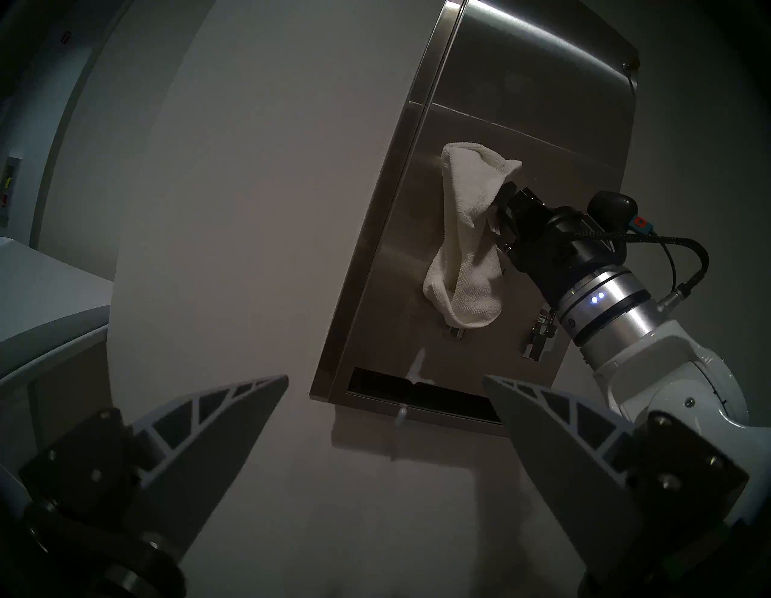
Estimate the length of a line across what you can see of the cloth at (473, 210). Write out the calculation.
Real size ≈ 20.4 cm
Edges: (457, 327), (483, 146)
Apparent size = √((483 - 457)² + (327 - 146)²) = 183 px
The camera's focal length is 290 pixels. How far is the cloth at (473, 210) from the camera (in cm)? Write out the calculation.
Depth = focal length · real size / apparent size = 290 · 20.4 / 183 = 32.3 cm
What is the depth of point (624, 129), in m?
0.367
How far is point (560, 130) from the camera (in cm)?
34.7
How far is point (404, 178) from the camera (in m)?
0.308
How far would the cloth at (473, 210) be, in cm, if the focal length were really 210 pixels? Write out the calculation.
Depth = focal length · real size / apparent size = 210 · 20.4 / 183 = 23.4 cm
